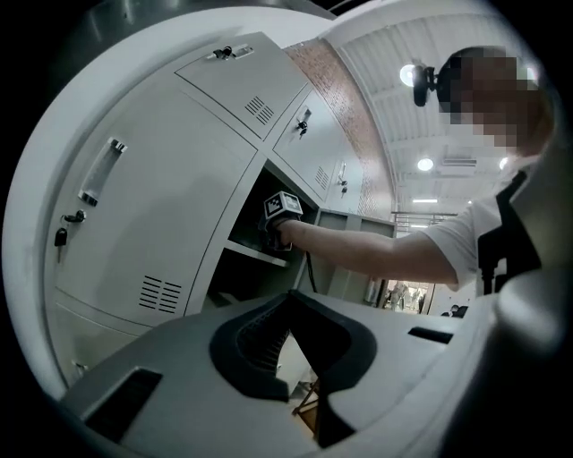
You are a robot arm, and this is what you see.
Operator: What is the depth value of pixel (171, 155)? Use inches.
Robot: The depth is 6.7 inches.
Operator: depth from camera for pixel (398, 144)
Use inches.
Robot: That's 122.7 inches.
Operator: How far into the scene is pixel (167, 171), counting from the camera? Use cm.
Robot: That's 17.0 centimetres.
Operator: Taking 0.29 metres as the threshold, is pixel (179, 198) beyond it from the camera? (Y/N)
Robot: N
